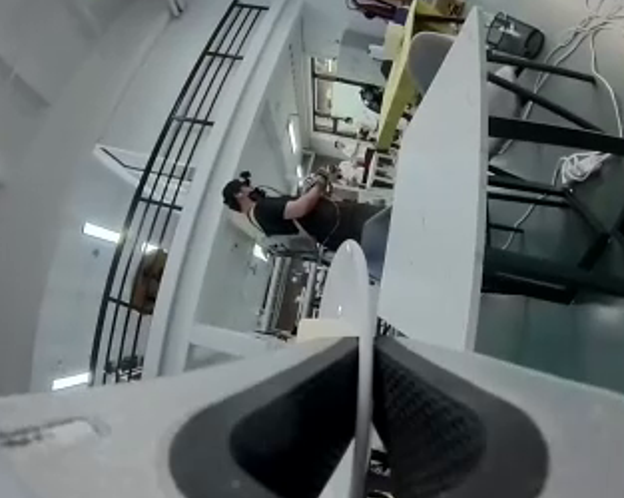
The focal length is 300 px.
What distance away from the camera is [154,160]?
380.0cm

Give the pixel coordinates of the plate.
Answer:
(347, 289)

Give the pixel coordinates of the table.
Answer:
(437, 172)

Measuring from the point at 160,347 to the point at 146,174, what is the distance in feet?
6.99

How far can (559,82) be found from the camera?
96.0cm

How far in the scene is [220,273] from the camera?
426.0cm

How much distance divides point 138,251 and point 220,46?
3.23 m

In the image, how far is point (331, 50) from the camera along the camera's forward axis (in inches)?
191.30

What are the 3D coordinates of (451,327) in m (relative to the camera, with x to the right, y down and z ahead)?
(0.199, 0.122, 0.415)

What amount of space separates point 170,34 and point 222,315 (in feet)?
15.24

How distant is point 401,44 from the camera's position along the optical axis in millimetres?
1721

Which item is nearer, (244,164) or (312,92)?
(244,164)

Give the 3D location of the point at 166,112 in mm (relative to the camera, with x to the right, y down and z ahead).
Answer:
(-2165, -1862, 3974)

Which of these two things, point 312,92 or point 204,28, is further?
point 312,92

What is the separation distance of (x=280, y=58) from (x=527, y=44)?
3.66 meters

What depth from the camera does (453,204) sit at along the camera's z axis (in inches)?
18.87

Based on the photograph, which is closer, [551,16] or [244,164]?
[551,16]

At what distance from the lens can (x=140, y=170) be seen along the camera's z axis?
16.101ft

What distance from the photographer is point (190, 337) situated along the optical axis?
10.815ft
